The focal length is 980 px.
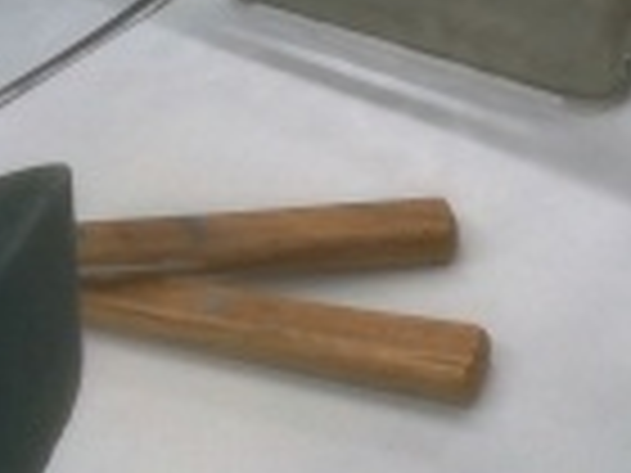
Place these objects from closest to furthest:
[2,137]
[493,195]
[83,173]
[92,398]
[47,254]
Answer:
[47,254]
[92,398]
[493,195]
[83,173]
[2,137]

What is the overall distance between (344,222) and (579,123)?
0.249 feet

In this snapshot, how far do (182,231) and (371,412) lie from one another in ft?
0.202

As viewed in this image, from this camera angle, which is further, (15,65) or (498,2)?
(15,65)

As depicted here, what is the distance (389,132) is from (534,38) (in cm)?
4.7

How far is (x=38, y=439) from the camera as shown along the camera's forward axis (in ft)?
0.290

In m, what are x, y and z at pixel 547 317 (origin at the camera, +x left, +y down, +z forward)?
(-0.051, 0.017, 0.217)

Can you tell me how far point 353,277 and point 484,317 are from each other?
0.033m

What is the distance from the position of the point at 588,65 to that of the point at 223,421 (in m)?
0.130

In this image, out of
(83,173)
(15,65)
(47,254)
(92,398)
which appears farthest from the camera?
(15,65)

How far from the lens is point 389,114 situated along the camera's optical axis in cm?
27.8

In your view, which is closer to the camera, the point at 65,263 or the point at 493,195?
the point at 65,263

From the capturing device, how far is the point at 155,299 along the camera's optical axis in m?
0.228

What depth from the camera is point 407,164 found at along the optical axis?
0.858ft

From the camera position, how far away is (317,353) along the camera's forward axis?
0.687ft

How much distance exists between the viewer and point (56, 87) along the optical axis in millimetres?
321

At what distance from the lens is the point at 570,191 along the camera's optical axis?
0.798 ft

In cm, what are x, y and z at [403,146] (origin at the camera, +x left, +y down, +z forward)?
(-2.4, -2.5, 26.7)

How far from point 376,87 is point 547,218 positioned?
75mm

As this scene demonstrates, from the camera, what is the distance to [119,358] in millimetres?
232

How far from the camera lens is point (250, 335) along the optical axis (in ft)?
0.707

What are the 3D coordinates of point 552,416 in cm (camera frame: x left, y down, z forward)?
(-4.7, 3.6, 19.9)

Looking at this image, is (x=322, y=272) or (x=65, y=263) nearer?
(x=65, y=263)
